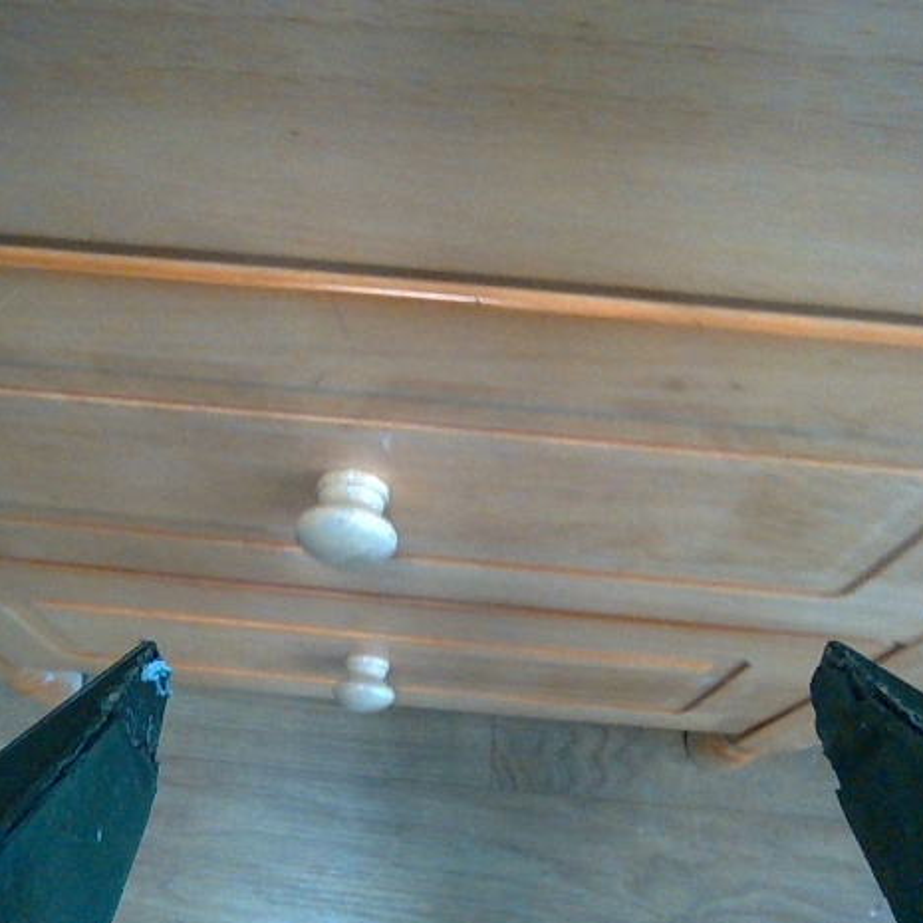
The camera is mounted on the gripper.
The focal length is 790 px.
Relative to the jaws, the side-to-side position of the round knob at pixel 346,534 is 2.4 cm to the left.
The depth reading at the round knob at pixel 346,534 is 18.7 cm.
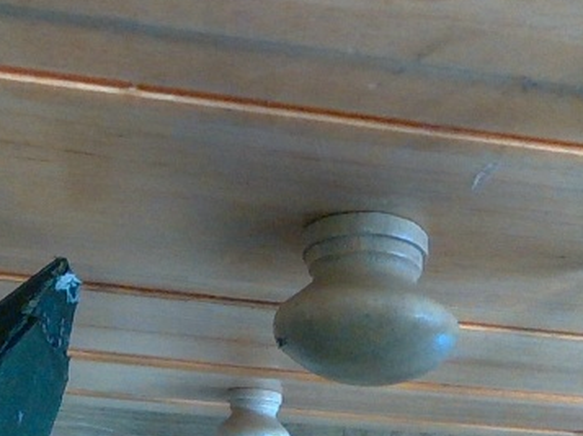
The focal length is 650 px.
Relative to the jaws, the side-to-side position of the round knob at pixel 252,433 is 1.6 cm to the left.
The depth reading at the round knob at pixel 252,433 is 21.0 cm.
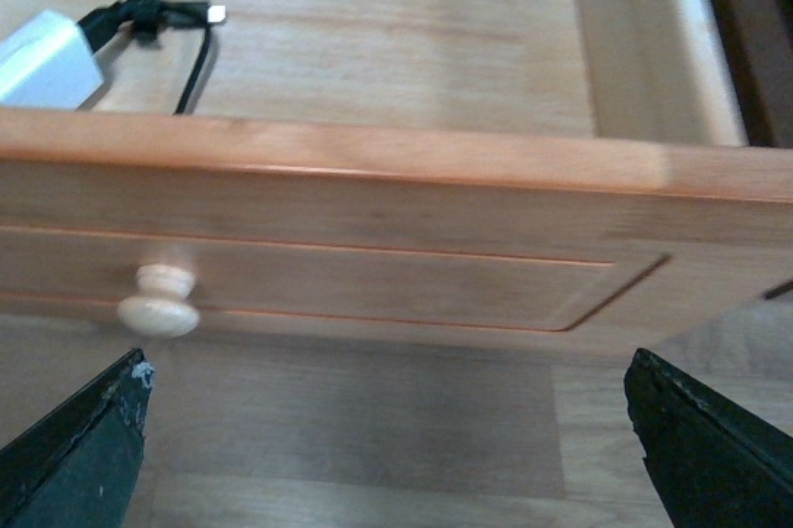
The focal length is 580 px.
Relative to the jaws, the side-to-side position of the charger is 12.6 cm to the left.
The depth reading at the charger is 23.7 cm.
